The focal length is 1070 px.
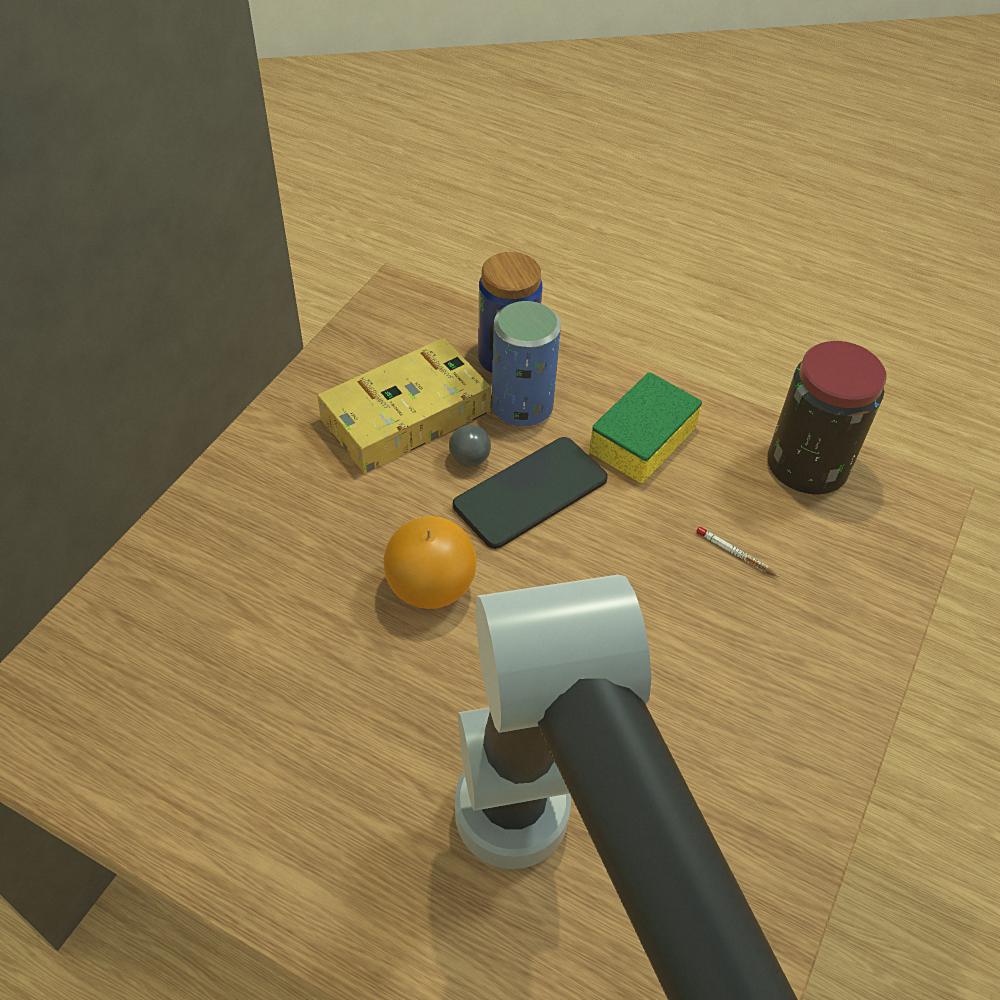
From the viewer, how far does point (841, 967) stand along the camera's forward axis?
1579 millimetres

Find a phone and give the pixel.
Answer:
(529, 492)

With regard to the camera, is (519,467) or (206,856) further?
(519,467)

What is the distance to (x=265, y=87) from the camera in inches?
119.01

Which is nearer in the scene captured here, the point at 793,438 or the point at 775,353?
the point at 793,438

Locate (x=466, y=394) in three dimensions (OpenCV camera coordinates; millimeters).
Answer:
(-34, -108, 1100)

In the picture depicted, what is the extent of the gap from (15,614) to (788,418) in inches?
33.48

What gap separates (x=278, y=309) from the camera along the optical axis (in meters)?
1.416

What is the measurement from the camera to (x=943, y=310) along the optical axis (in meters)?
2.503

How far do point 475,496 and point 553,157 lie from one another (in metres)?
2.014

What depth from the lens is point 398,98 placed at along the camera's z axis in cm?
300.6

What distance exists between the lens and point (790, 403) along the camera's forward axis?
102.2 centimetres

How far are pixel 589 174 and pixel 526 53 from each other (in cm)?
62.1

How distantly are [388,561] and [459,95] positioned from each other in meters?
2.398

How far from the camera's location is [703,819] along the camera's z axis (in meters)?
0.508

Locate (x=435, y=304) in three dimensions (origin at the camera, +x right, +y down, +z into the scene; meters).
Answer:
(-0.075, -0.227, 1.244)

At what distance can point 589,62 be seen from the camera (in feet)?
10.345

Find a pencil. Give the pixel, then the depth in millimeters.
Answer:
[735, 551], 1025 millimeters

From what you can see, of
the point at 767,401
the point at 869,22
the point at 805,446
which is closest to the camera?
the point at 805,446
